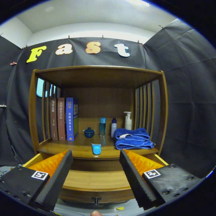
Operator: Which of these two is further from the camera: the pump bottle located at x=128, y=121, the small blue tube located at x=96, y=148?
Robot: the pump bottle
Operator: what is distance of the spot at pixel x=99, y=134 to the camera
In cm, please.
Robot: 64.0 cm
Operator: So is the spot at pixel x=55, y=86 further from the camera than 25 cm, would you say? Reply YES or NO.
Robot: YES
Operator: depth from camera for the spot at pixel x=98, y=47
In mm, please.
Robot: 1043 mm
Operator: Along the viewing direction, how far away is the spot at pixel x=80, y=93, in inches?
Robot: 25.5 in
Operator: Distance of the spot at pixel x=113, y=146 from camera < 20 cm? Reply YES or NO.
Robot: NO
